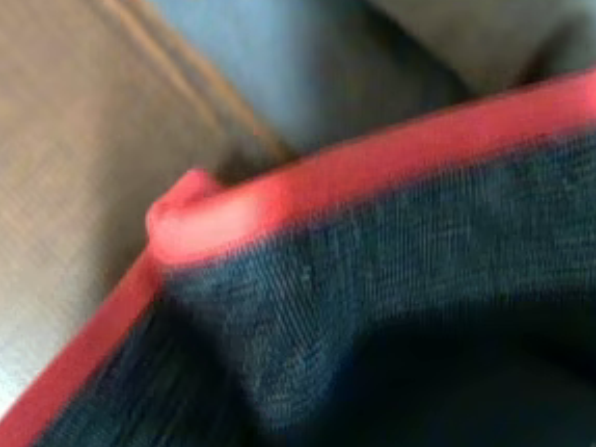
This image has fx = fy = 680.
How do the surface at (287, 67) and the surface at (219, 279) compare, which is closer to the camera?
the surface at (219, 279)
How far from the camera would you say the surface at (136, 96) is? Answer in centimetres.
roughly 19.6cm
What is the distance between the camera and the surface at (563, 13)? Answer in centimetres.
roughly 13.7cm
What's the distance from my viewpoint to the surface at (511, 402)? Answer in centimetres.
roughly 14.4cm
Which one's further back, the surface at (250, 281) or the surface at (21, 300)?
the surface at (21, 300)
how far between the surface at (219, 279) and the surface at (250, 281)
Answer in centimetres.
roughly 0.6cm
